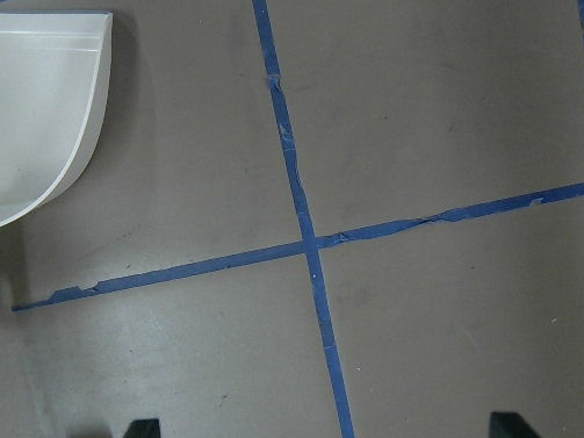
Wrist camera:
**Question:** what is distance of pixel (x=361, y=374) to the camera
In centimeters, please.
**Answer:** Its depth is about 43.8 centimeters.

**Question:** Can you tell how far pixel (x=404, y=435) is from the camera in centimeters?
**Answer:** Roughly 44.2 centimeters.

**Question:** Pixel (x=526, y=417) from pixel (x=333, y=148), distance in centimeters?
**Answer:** About 26.9 centimeters, straight-line.

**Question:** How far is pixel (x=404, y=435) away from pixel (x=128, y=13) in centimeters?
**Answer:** It's about 40.1 centimeters.

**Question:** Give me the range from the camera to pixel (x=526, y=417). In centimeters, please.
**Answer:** The depth is 43.9 centimeters.

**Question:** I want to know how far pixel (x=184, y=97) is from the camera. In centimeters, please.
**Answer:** 42.1 centimeters from the camera.

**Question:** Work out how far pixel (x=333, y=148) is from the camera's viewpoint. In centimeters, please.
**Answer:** That's 42.3 centimeters.

